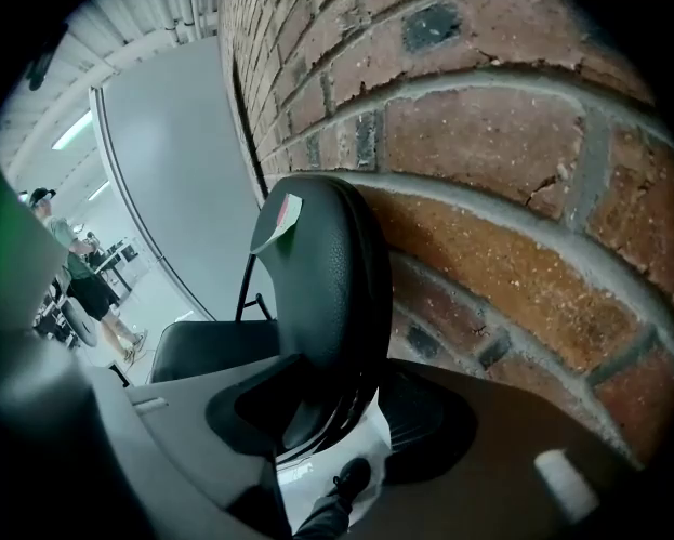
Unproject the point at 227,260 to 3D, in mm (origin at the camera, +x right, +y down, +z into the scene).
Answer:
(-511, -49, 686)

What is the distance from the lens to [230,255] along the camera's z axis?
0.685 meters

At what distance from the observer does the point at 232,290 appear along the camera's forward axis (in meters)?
0.765

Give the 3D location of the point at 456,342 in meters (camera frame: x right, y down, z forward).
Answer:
(0.087, 0.052, 0.097)

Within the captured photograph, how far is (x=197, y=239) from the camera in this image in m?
0.573

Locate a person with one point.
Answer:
[84,286]

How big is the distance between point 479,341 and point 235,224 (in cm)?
80.5

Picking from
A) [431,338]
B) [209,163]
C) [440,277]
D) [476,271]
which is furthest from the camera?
[209,163]

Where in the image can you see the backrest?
(322, 277)

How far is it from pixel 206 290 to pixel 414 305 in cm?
91.4

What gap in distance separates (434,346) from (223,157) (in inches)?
31.61

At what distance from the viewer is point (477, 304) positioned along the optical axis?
77 mm

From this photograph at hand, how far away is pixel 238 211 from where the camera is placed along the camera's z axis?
0.616 metres

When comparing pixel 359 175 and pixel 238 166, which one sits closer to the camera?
pixel 359 175

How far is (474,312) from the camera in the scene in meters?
0.080

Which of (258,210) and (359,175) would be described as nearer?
(359,175)

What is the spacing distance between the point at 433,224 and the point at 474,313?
0.060 m

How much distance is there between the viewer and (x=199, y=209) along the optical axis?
0.528 metres

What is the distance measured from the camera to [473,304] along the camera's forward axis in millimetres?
79
